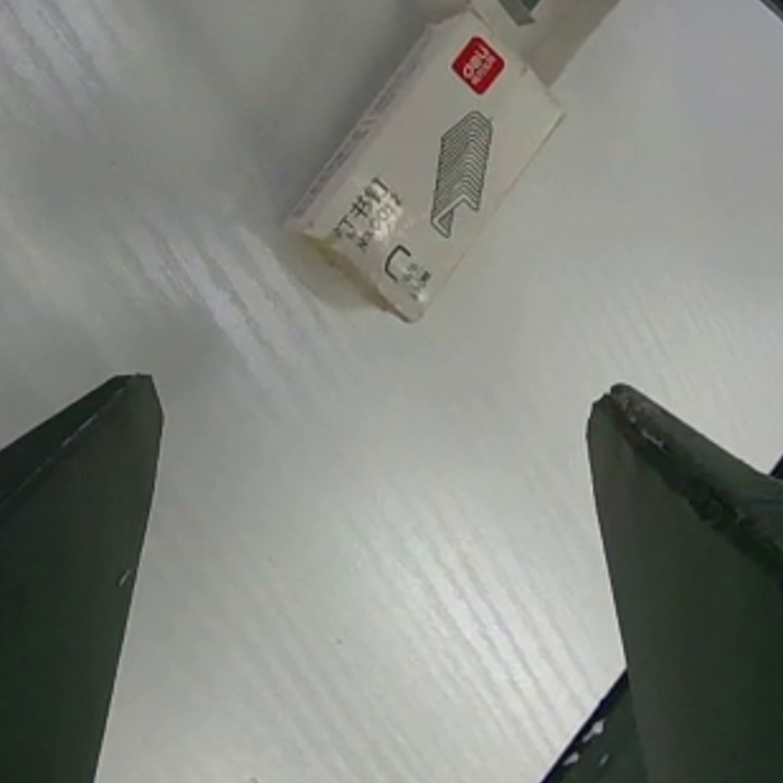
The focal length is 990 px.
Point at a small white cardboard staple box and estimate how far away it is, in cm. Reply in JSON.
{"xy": [396, 206], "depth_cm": 18.4}
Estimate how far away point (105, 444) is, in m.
0.12
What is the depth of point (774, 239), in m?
0.28
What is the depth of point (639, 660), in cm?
12.0
